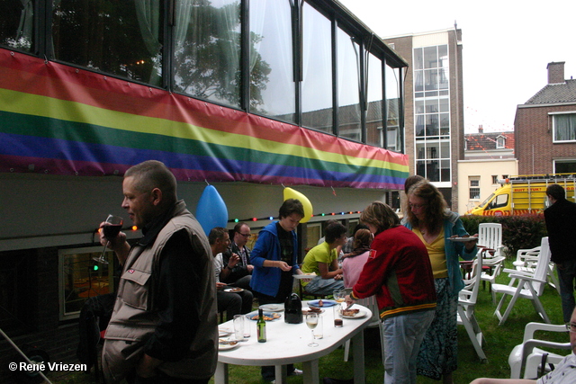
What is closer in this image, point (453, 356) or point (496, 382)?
point (496, 382)

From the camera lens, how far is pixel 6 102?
325 centimetres

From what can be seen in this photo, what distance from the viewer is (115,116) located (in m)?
4.12

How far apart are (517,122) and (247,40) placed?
26679mm

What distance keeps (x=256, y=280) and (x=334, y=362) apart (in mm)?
1466

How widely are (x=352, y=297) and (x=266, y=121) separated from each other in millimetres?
3535

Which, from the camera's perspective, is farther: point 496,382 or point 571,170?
point 571,170

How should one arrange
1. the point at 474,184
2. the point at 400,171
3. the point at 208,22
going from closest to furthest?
the point at 208,22, the point at 400,171, the point at 474,184

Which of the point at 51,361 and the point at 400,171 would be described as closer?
the point at 51,361

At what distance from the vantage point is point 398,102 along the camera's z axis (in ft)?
39.9

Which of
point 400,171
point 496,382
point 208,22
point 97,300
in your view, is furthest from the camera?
point 400,171

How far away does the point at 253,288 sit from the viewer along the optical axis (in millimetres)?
4617

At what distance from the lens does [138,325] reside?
5.88 ft

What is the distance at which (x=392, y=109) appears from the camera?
11758 millimetres

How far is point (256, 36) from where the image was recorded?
6.42 meters

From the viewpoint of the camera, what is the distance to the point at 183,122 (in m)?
4.86

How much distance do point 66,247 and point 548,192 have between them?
6210 millimetres

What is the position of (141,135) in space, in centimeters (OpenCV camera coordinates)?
(-153, -59, 436)

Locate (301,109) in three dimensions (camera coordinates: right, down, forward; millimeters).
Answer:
(230, -1458, 7340)

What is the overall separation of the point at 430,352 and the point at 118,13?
14.9ft

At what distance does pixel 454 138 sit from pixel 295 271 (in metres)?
29.6

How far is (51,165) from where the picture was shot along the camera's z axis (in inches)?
141

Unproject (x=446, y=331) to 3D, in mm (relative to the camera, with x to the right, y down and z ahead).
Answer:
(1387, 1218, 3639)
